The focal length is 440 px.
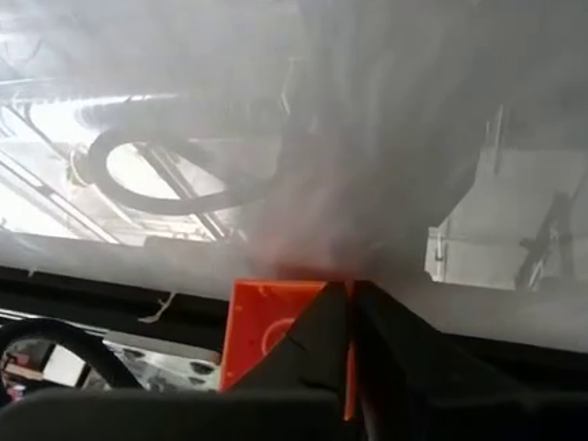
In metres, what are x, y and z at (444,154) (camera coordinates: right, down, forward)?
(0.023, -0.010, 0.068)

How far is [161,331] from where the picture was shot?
16.4cm

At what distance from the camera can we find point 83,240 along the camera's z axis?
5.56 inches

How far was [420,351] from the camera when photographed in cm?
6.6

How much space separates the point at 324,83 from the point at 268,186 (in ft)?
0.101

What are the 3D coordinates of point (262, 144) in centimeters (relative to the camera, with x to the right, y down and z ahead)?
(-0.5, -1.3, 7.6)

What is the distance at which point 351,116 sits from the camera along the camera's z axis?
2.57 inches

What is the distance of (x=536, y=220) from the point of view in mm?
77

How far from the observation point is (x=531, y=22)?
46 mm

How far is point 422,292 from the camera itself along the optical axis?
0.384 ft

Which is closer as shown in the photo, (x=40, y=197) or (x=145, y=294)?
(x=40, y=197)

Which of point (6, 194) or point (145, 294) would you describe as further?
point (145, 294)

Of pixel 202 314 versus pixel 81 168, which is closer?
pixel 81 168

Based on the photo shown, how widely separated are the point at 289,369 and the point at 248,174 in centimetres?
3.8

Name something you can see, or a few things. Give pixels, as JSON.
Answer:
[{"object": "orange block", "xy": [277, 326]}]

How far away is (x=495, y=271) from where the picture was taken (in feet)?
0.317

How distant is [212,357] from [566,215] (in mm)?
122

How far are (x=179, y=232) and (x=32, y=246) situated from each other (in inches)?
3.06
